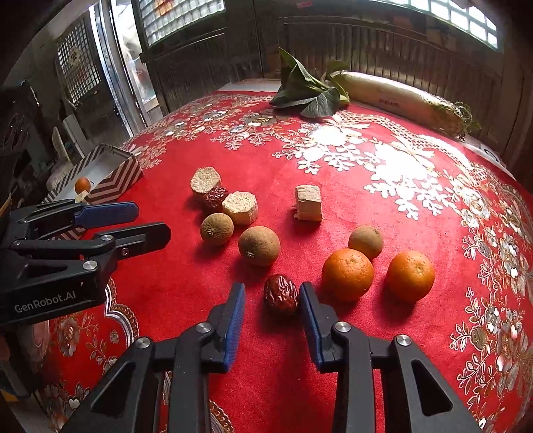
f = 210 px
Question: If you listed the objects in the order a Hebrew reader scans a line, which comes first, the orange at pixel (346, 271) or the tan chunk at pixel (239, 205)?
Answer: The orange

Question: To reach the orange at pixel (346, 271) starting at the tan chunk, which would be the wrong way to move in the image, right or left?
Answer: Left

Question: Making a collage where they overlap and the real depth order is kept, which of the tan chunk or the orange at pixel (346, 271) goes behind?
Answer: The tan chunk

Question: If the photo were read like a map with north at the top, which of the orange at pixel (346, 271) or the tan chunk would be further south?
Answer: The orange

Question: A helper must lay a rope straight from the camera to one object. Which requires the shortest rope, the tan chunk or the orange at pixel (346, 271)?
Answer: The orange

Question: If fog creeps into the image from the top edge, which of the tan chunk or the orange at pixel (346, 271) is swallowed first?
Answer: The tan chunk

